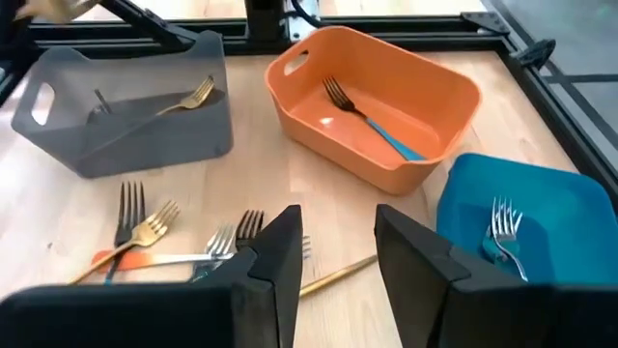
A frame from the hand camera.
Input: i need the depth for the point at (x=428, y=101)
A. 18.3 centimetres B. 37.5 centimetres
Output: B. 37.5 centimetres
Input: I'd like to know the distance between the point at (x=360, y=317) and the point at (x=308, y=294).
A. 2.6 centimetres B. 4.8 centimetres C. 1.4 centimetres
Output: B. 4.8 centimetres
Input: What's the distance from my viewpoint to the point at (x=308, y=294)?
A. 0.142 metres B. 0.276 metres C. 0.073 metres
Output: B. 0.276 metres
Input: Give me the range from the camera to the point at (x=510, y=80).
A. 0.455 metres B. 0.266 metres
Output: A. 0.455 metres
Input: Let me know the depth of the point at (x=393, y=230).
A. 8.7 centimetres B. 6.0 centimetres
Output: A. 8.7 centimetres
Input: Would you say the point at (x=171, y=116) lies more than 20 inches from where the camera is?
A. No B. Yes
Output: A. No
